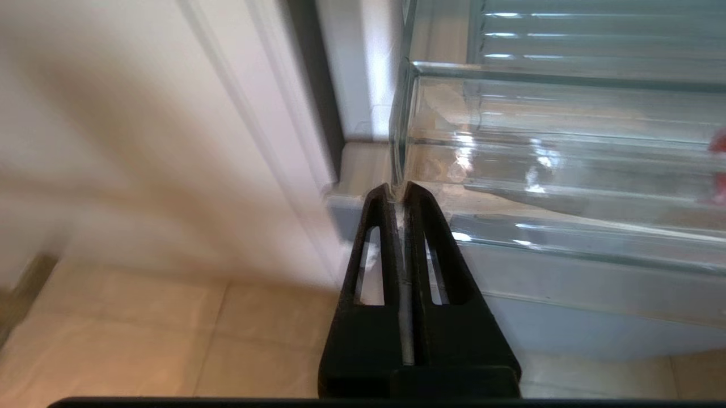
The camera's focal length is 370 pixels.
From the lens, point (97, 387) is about 101.8 centimetres away.
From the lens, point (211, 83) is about 34.8 centimetres away.
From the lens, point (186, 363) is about 102.7 centimetres away.
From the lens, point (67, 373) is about 105.0 centimetres away.
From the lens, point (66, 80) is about 39.2 centimetres away.
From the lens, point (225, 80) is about 34.0 centimetres away.
